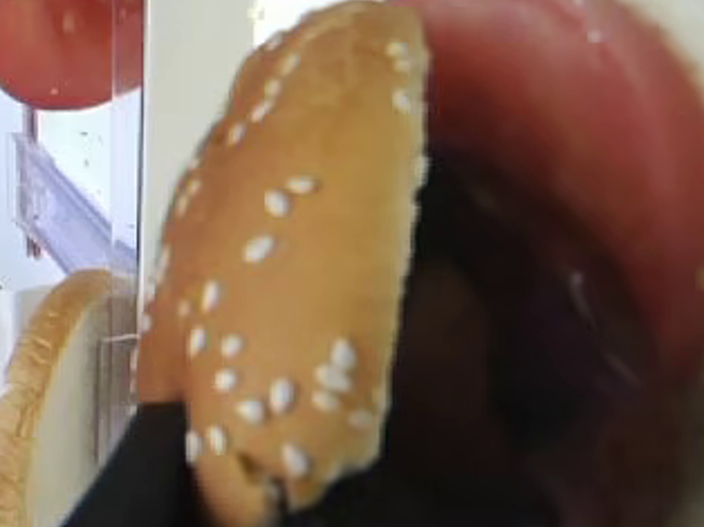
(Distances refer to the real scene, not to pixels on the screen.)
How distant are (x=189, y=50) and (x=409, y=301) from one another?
4.80 inches

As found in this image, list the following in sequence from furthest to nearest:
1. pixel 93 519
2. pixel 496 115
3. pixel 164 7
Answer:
1. pixel 164 7
2. pixel 496 115
3. pixel 93 519

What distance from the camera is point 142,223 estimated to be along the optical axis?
261mm

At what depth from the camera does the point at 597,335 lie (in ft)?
0.389

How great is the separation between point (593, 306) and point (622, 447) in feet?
0.054

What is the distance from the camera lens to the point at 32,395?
0.832ft

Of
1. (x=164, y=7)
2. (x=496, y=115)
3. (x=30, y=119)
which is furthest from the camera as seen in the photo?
(x=30, y=119)

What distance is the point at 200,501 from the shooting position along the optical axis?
97 mm

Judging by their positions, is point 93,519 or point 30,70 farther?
point 30,70

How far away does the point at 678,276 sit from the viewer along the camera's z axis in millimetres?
128

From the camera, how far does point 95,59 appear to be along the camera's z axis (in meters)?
0.264

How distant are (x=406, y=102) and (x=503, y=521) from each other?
63 mm

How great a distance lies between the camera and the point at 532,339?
0.401 ft

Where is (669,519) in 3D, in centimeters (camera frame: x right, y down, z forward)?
(3.6, 2.9, 13.2)

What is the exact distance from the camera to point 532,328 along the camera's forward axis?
122 millimetres

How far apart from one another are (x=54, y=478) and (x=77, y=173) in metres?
0.150

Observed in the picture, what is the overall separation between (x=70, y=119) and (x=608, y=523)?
0.982 ft

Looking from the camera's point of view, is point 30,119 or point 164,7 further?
point 30,119

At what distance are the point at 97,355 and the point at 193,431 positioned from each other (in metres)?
0.186

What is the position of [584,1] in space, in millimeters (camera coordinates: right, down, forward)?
(27, -30, 129)

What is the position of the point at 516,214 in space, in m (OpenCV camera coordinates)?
(0.019, -0.006, 0.130)

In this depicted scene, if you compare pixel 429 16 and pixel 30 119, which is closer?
pixel 429 16

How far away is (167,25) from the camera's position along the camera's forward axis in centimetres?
24.2
